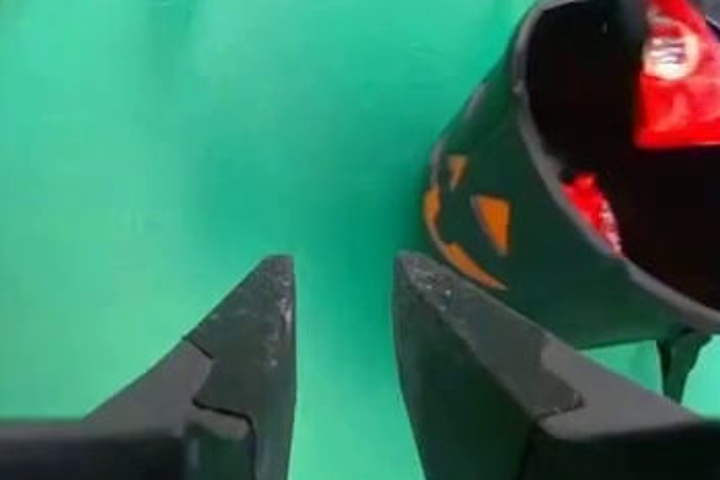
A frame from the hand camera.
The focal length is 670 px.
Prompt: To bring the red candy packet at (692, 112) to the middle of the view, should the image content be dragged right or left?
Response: Left

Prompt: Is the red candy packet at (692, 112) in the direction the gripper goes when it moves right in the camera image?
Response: Yes

